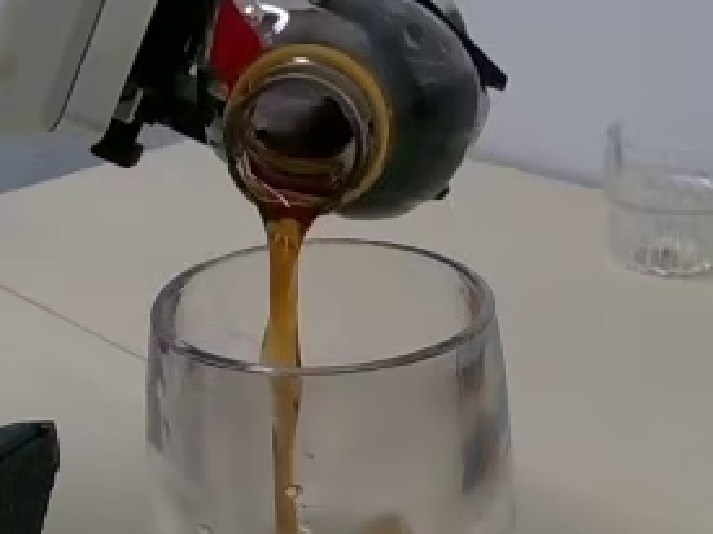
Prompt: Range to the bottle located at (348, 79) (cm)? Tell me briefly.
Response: Looking through the camera, the bottle located at (348, 79) is about 16.7 centimetres away.

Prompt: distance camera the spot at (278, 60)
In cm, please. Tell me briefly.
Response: From where the picture was taken, the spot at (278, 60) is about 16.6 centimetres away.

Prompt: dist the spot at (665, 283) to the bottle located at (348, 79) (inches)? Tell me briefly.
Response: The distance of the spot at (665, 283) from the bottle located at (348, 79) is about 19.3 inches.

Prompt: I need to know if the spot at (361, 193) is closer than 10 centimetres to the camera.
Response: no

